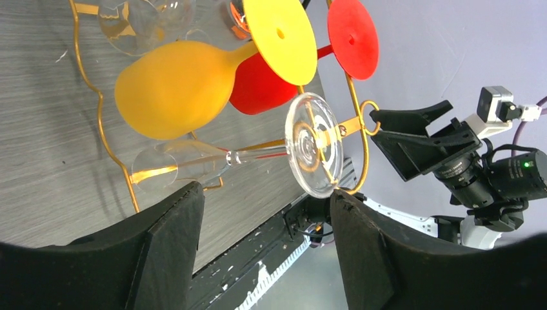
1. Which sits closer to the camera, the point at x=194, y=137 or the point at x=174, y=137, in this frame?
The point at x=174, y=137 is closest.
2. Tell me which of the point at x=537, y=161 and the point at x=168, y=90 sits nearer to the lens.
The point at x=168, y=90 is the nearer one.
3. Work out how far the point at x=194, y=137 is from the point at x=337, y=221. Round it.
Estimated: 16 in.
4. What's the distance to the point at x=9, y=179 from the camera position? Round it.
Estimated at 13 in.
5. Estimate depth: the point at x=337, y=221. Round it.
The point at x=337, y=221 sits about 5 in away.
